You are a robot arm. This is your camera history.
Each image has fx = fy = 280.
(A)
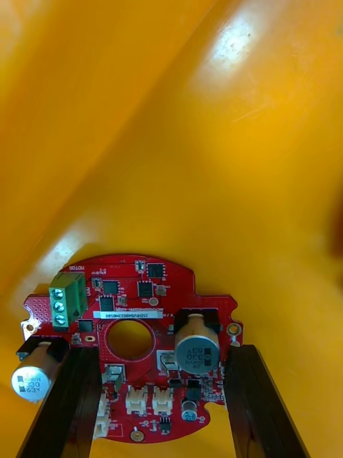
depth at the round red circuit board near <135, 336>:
11.9 cm
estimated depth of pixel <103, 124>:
9.2 cm
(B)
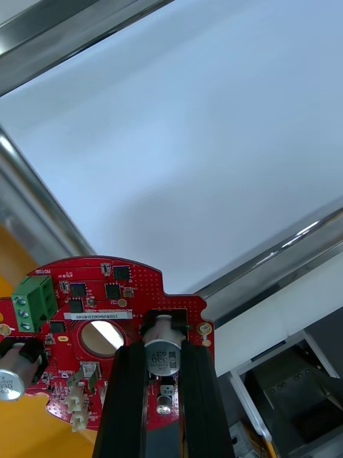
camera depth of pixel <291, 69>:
21.0 cm
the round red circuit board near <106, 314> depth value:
12.2 cm
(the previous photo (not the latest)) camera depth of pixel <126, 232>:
10.6 cm
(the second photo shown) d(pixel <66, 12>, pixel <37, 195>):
11.0 cm
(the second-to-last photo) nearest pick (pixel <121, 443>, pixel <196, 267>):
Pixel <196, 267>
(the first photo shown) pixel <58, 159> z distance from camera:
9.7 cm
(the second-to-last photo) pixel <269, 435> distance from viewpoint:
6.8 cm
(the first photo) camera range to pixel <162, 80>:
8.6 cm
